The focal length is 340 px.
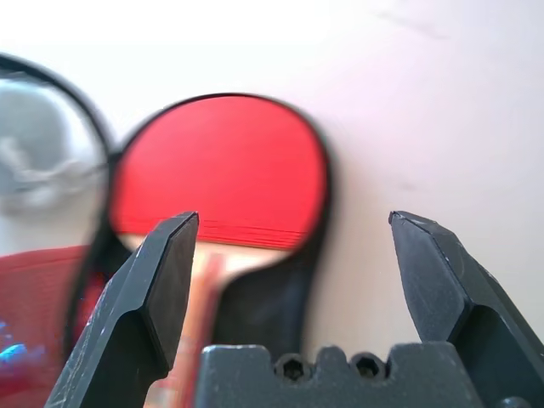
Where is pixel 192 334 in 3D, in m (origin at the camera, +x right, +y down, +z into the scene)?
(-0.042, 0.074, 0.189)

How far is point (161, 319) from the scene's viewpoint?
84 mm

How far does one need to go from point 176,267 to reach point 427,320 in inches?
2.91

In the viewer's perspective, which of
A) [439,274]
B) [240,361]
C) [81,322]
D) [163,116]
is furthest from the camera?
[163,116]

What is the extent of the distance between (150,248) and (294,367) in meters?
0.05

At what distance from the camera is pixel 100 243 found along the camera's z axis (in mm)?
224

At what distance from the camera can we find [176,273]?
0.323 feet

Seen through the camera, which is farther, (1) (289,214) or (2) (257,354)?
(1) (289,214)

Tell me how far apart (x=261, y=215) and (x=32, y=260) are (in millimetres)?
154

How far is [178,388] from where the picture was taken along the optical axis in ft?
0.57

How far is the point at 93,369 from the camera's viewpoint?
2.46 inches

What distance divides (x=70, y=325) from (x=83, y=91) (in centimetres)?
27.2

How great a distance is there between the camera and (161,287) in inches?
3.38

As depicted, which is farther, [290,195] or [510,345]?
[290,195]

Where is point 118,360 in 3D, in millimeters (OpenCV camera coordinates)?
(-32, 33, 71)

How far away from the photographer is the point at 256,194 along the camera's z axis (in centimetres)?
24.4

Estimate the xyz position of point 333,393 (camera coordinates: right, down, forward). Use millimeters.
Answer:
(11, 31, 54)

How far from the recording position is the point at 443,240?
0.10 meters

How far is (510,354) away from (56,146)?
283 mm

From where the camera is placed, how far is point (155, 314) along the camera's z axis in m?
0.08

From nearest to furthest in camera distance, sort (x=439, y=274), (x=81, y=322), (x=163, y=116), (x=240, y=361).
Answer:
(x=240, y=361) → (x=439, y=274) → (x=81, y=322) → (x=163, y=116)

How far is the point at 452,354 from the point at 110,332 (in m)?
0.07
